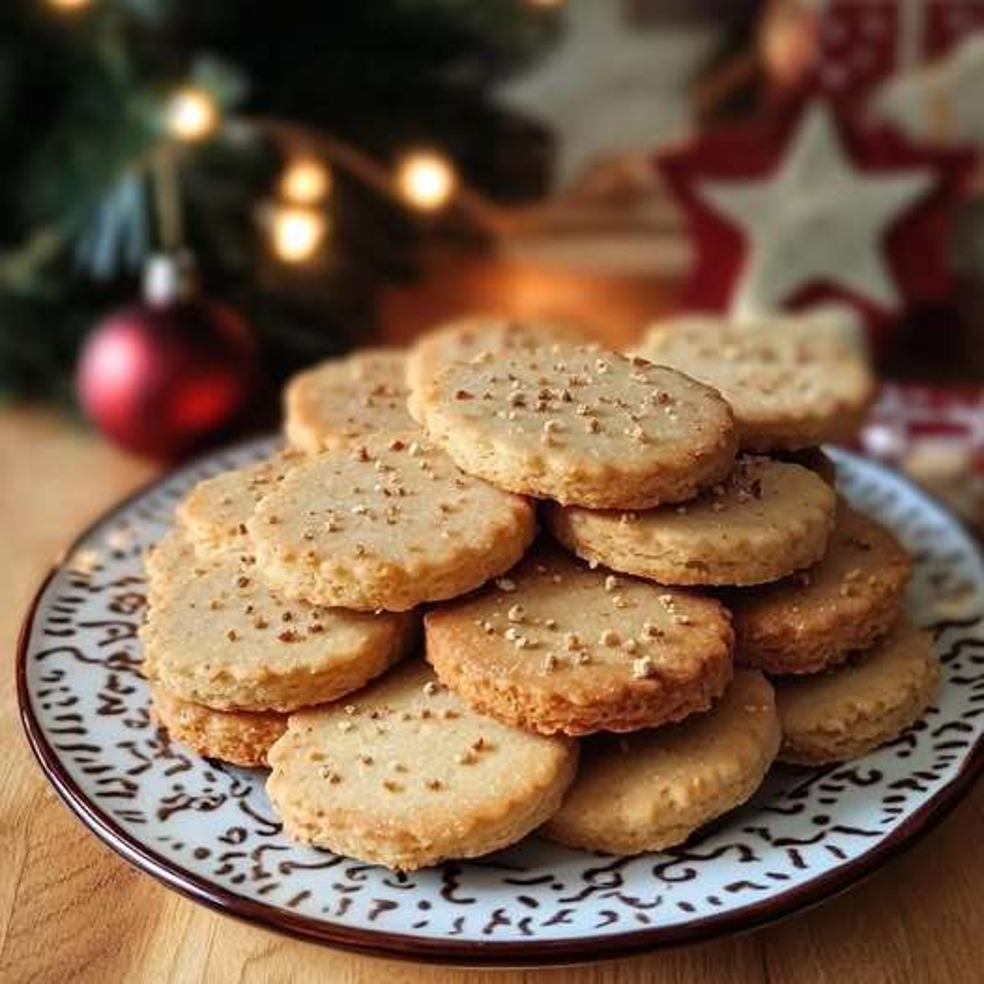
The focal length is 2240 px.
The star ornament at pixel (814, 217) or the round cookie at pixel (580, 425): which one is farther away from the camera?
star ornament
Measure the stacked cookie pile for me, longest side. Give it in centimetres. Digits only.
16.9
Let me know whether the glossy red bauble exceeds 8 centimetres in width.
no
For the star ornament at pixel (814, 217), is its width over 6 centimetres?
yes
